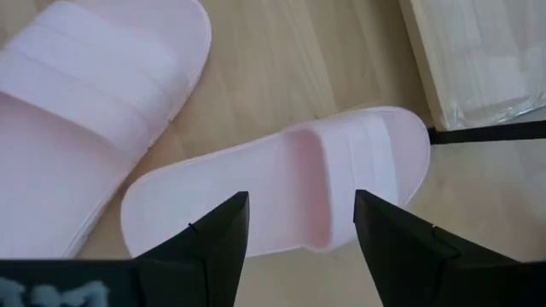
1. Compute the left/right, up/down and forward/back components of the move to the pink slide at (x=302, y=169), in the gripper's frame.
Right: 1.0 cm / down: 2.6 cm / forward: 9.3 cm.
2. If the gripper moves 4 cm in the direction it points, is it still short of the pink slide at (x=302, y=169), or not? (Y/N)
Y.
